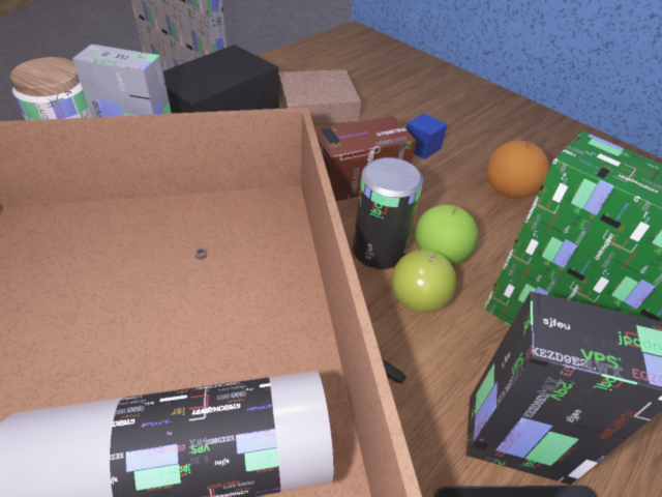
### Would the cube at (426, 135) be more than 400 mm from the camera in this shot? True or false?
true

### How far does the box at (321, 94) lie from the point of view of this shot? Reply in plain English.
Relative to the camera, the box at (321, 94) sits at a depth of 792 mm.

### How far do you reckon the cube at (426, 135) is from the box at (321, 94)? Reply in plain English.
Between the cube at (426, 135) and the box at (321, 94), the distance is 191 mm.

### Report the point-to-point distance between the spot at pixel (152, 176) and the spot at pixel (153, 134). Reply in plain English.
A string stretched from the spot at pixel (152, 176) to the spot at pixel (153, 134) would measure 64 mm.

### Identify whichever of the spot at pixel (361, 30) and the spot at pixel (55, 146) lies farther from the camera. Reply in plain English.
Of the two, the spot at pixel (361, 30) and the spot at pixel (55, 146), the farther is the spot at pixel (361, 30).

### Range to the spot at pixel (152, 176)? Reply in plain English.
The camera's distance to the spot at pixel (152, 176) comes out to 628 mm.

